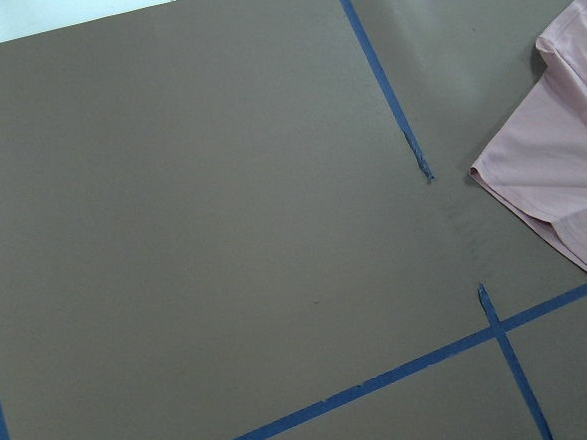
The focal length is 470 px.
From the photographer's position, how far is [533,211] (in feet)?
1.455

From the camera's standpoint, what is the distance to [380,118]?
45.3 centimetres

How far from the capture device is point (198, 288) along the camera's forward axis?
1.284 feet

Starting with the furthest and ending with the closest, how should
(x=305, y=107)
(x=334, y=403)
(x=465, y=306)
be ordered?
(x=305, y=107)
(x=465, y=306)
(x=334, y=403)

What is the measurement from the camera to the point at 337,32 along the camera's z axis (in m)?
0.473

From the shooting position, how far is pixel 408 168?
1.452ft

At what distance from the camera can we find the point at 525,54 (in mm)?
493

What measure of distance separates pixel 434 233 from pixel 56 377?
0.338 meters

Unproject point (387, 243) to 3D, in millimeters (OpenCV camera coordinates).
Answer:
(85, 21, 420)

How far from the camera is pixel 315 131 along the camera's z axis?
17.40 inches

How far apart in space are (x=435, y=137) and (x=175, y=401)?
33.3 cm

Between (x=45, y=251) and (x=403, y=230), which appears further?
(x=403, y=230)

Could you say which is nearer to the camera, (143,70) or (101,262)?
(101,262)

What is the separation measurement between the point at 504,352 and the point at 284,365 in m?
0.193

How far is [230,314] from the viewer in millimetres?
388

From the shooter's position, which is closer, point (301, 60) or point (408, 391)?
point (408, 391)

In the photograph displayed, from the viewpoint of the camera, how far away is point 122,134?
0.419 m

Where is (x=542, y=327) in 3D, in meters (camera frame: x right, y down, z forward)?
(0.224, 0.097, 0.415)

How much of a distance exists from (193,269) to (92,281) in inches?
3.17

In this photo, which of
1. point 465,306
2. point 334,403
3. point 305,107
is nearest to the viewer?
point 334,403

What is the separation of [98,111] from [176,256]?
15.1 centimetres

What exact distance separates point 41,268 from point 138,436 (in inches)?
6.08

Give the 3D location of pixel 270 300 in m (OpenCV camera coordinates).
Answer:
(-0.019, 0.069, 0.395)
